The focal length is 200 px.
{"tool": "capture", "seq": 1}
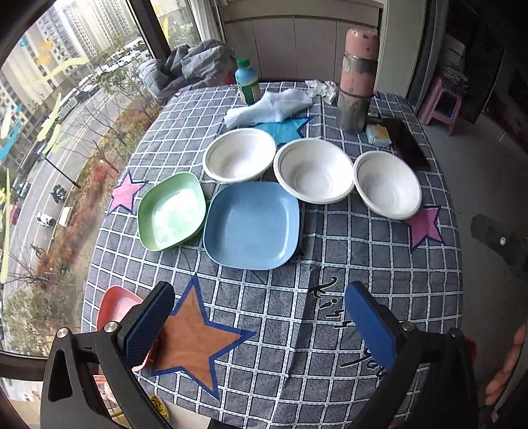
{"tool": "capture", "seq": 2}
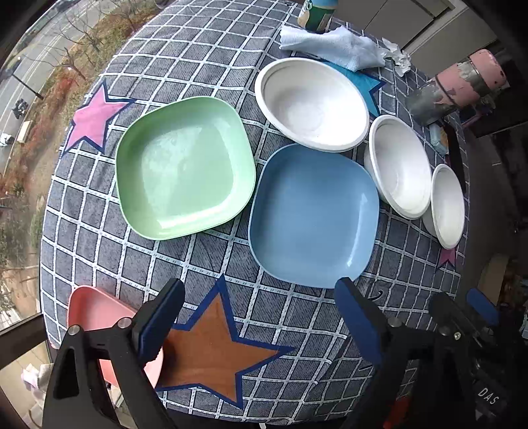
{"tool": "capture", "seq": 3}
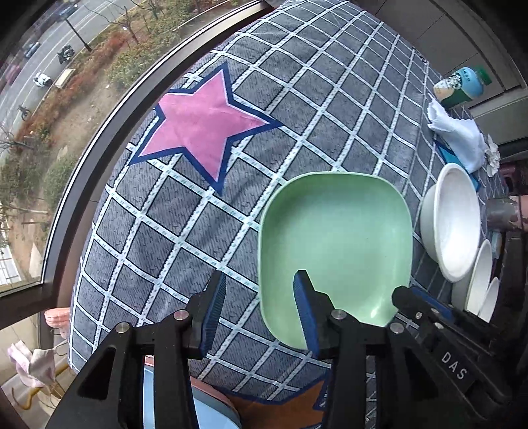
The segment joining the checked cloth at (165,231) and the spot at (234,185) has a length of 7 cm.
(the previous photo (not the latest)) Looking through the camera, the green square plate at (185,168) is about 20 cm away.
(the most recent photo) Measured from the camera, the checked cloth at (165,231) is 17 cm away.
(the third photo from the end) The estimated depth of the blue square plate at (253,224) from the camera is 32 cm.
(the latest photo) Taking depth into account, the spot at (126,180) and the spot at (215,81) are 13 cm apart.
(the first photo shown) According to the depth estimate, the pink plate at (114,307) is 29 cm from the camera.
